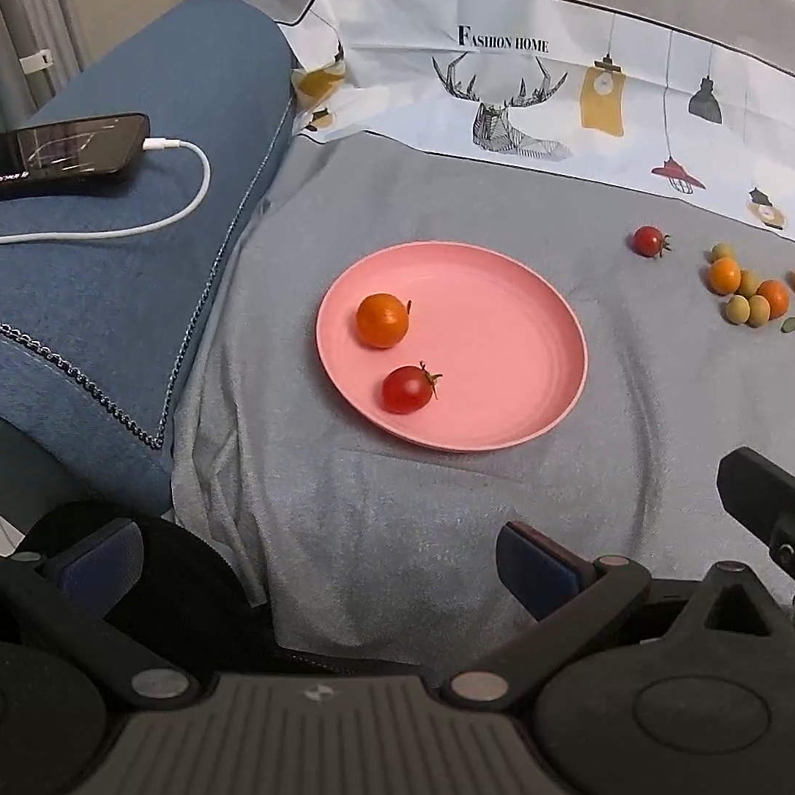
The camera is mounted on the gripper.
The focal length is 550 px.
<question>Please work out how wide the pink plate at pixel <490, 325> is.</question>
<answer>19.9 cm</answer>
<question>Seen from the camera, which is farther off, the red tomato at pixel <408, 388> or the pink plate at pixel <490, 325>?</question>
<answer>the pink plate</answer>
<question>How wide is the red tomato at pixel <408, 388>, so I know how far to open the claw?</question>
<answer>3.2 cm</answer>
